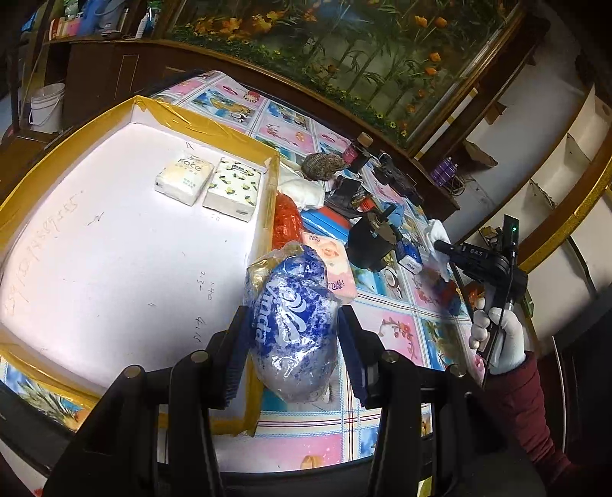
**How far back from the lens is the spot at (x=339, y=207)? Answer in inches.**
12.7

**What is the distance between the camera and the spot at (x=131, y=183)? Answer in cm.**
19.3

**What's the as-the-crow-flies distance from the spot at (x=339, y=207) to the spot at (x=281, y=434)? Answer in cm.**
28.0

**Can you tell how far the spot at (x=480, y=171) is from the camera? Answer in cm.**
134.8

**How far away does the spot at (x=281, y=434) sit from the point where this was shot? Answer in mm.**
138

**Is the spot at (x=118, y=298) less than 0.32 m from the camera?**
Yep

